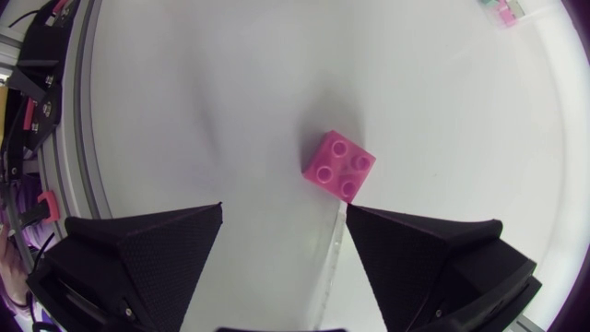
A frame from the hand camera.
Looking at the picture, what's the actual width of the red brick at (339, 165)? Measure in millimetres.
32 millimetres
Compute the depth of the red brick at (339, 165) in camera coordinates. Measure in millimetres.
113 millimetres
